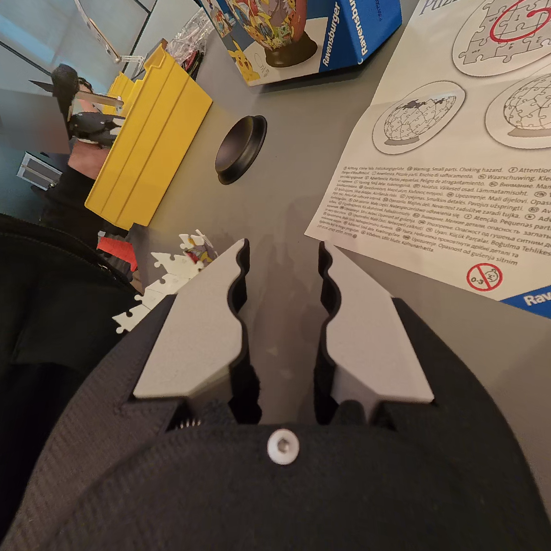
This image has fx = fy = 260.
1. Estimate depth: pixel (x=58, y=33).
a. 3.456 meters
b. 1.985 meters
a. 3.456 meters
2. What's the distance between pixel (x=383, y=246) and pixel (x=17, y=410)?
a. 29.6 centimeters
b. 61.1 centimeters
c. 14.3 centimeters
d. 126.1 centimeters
a. 29.6 centimeters
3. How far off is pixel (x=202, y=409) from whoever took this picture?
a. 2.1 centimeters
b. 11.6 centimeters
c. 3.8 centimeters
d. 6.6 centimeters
d. 6.6 centimeters
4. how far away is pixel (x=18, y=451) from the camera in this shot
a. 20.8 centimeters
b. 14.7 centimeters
a. 20.8 centimeters
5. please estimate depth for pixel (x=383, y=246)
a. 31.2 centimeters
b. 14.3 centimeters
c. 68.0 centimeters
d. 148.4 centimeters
b. 14.3 centimeters
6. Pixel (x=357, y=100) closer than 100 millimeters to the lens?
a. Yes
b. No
b. No
